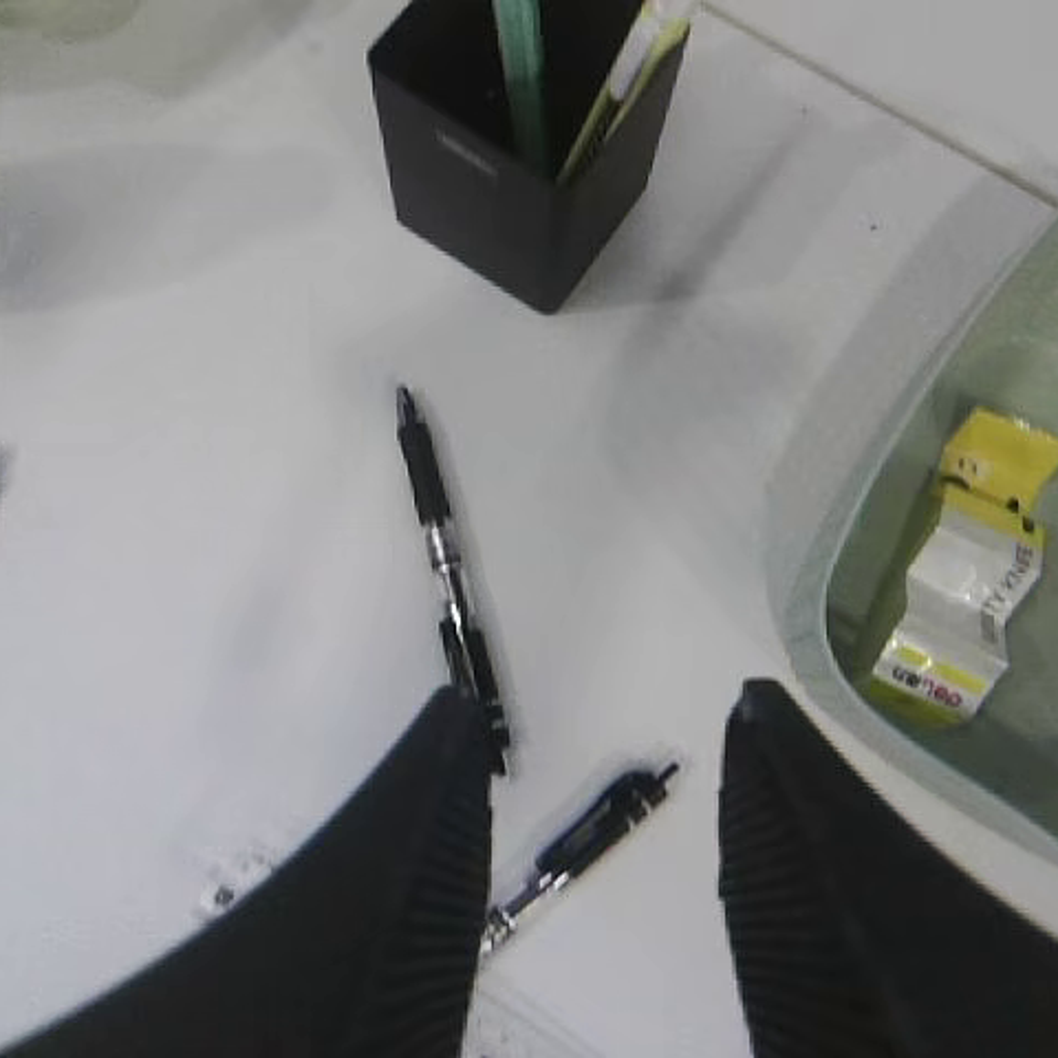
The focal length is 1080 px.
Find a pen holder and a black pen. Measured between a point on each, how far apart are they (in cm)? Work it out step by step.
Pen holder: at (466, 192), depth ≈ 35.9 cm
Black pen: at (466, 651), depth ≈ 37.4 cm
Offset in the image plane ≈ 15.4 cm
Depth offset = 37.4 - 35.9 = 1.5 cm
Straight-line distance = sqrt(offset in the image plane^2 + depth offset^2) = sqrt(15.4^2 + 1.5^2) = 15.5 cm
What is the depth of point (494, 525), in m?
0.394
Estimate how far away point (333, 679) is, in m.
0.375
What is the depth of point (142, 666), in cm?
37.0
